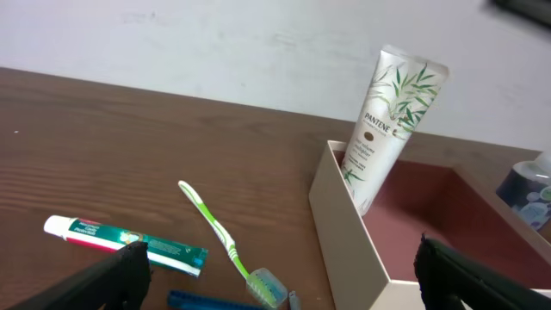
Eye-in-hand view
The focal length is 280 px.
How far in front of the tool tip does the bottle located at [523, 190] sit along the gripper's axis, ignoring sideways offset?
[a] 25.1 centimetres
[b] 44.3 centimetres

a

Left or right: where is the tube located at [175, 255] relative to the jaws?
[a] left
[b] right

a

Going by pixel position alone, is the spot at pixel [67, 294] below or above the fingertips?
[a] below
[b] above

a

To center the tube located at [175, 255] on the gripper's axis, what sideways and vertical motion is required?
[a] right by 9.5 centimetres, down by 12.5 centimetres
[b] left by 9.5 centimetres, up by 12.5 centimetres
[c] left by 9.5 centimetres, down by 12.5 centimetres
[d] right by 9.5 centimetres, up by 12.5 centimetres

c

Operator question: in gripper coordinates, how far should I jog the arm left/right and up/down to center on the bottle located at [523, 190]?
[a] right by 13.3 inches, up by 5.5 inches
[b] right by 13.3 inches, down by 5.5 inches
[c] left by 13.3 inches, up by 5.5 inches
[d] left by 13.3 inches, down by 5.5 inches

b

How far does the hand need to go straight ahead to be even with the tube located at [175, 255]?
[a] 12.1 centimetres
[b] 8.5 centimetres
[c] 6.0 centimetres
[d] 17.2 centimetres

a

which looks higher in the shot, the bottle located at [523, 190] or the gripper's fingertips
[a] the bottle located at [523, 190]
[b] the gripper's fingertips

a

